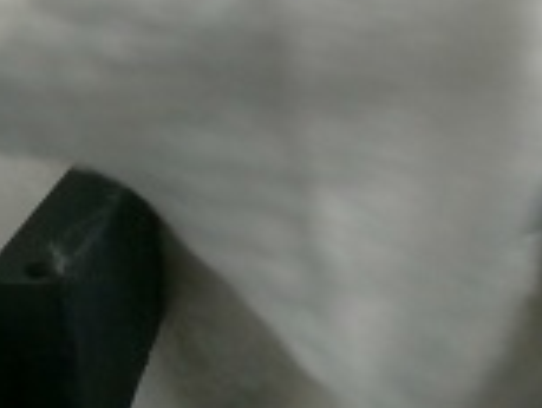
Query: Looking at this photo, what's the depth of pixel <12, 399>, in m? Reply in plain English.
Result: That's 0.071 m.
Query: Looking at this photo, what's the depth of pixel <193, 108>, in m? Reply in plain English.
Result: That's 0.084 m.
Query: Looking at this photo, what's the depth of pixel <462, 285>, in m? Reply in plain English.
Result: That's 0.095 m.
Query: Looking at this photo, what's the depth of pixel <185, 303>, in m? Reply in plain English.
Result: That's 0.098 m.
Query: Looking at this photo, what's the depth of pixel <472, 324>, in m? Reply in plain English.
Result: That's 0.094 m.
